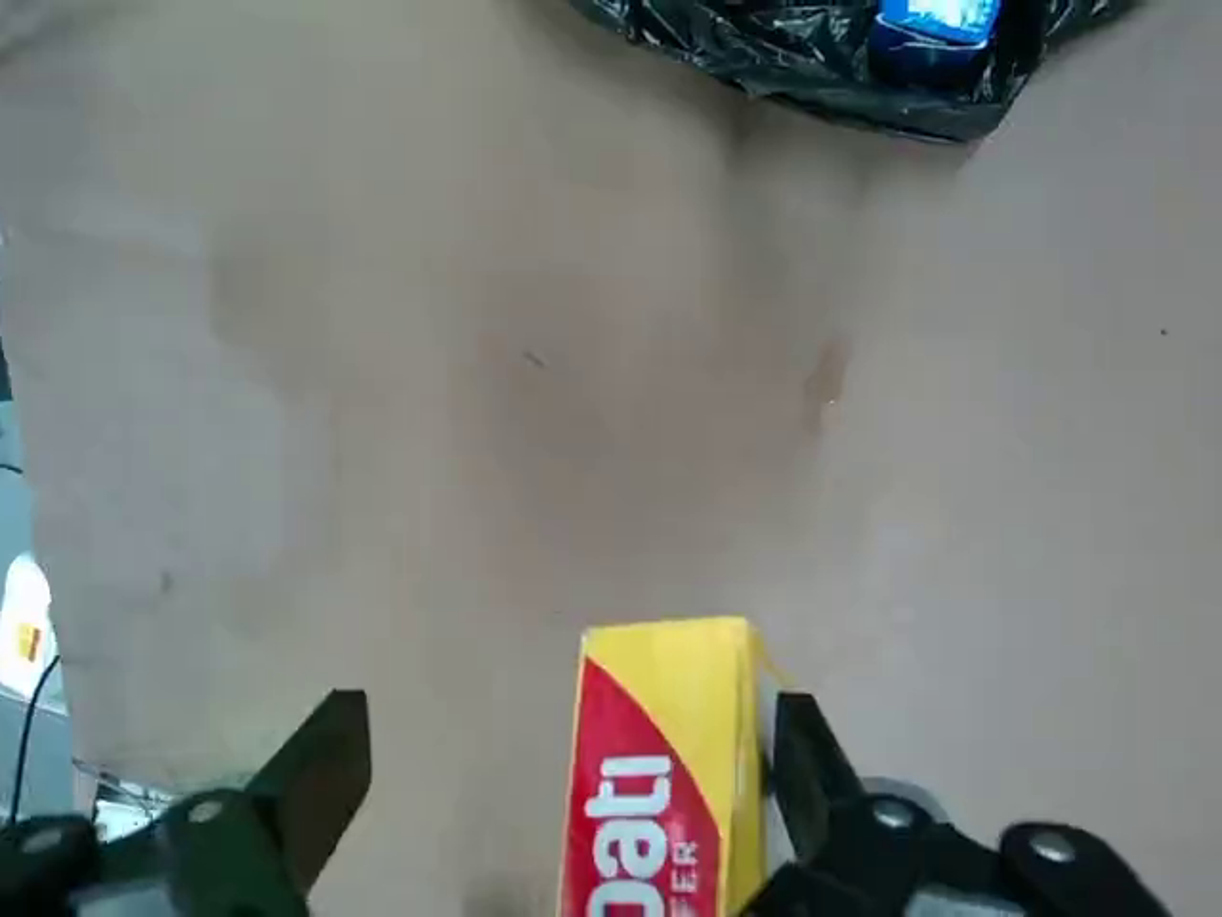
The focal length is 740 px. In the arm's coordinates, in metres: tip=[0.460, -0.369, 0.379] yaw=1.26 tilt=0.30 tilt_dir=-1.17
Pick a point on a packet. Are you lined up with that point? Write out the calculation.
Packet: pixel (659, 765)
Going straight down, the gripper lands at: (738, 371)
Offset right in the image ~ 0.021 m (as if seen from straight overhead; perspective puts the point's pixel left of the landing spot)
Offset up in the image ~ 0.005 m (as if seen from straight overhead; perspective puts the point's pixel below the landing spot)
Image right, in the arm's axes = (cos(yaw), sin(yaw)) = (cos(1.26), sin(1.26)) = (0.306, 0.952)
Image up, in the arm's axes = (-sin(yaw), cos(yaw)) = (-0.952, 0.306)
Move = offset right * image right + offset up * image up = 0.021 * (0.306, 0.952) + 0.005 * (-0.952, 0.306) = (0.002, 0.022) m
New position = tip + move = (0.460, -0.369) + (0.002, 0.022) = (0.462, -0.347) m
Length of the move = sqrt(0.002**2 + 0.022**2) = 0.022 m
Lined up (within 0.02 m)? 0.022 >= 0.02, so no
